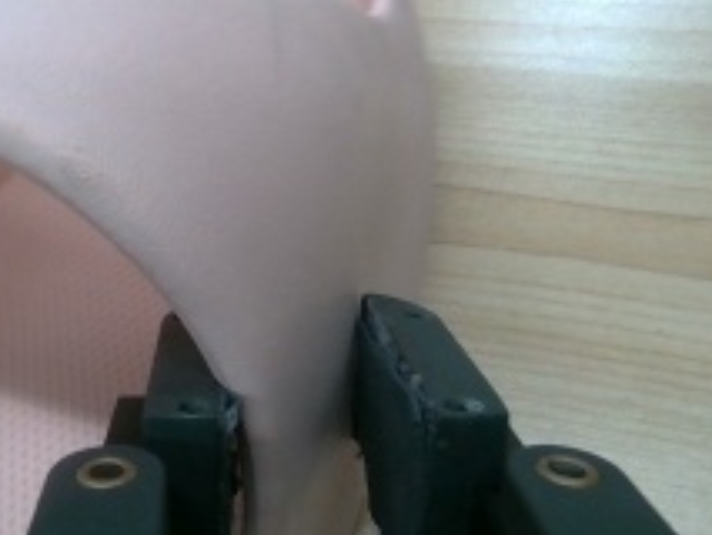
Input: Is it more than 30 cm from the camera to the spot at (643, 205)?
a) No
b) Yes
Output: a) No
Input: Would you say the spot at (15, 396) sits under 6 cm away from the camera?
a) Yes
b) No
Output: b) No
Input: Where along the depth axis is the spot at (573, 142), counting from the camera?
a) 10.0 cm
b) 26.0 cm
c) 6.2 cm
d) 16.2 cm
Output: d) 16.2 cm
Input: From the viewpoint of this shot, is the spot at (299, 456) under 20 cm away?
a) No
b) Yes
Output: b) Yes
